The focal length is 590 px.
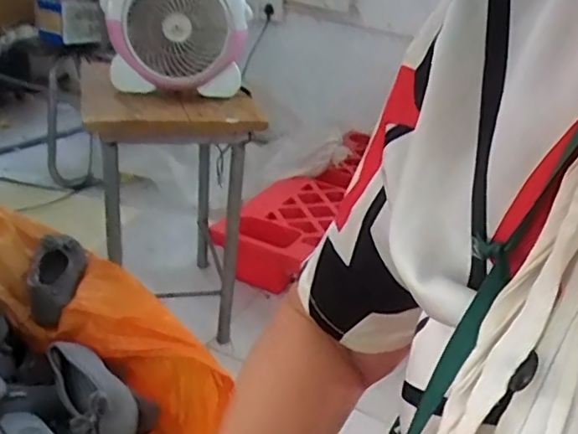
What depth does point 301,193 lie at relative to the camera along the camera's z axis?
166.2cm

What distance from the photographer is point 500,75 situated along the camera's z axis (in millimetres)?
248

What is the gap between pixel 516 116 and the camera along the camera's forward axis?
0.236 metres

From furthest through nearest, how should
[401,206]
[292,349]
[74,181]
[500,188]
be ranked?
[74,181] → [292,349] → [401,206] → [500,188]

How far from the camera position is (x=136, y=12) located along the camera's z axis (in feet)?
3.390

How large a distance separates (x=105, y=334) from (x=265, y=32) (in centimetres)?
127.2

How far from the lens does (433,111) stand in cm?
25.4

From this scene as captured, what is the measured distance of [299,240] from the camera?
142.4 cm

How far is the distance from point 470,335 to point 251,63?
1.702 meters

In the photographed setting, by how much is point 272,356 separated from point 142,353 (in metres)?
0.692

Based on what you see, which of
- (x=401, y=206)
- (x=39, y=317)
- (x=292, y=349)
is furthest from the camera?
(x=39, y=317)

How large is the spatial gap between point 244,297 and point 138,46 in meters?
0.608

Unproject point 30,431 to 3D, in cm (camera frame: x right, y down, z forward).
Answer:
(-38.0, 31.6, 86.1)

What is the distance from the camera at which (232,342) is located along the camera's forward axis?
1.297 metres

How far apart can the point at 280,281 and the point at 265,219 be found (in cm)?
17.1

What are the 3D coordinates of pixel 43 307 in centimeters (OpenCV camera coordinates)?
(-46.7, 17.2, 111.6)

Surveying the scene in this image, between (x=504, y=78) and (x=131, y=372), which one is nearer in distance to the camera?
(x=504, y=78)

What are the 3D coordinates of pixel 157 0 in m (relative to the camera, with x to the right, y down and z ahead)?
(-0.275, -0.454, 1.227)

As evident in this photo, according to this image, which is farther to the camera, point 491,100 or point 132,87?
point 132,87

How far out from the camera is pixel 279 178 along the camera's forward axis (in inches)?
68.87

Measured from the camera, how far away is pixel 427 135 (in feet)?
0.846

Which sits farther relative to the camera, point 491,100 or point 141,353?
point 141,353

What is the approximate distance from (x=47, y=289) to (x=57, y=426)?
0.887ft
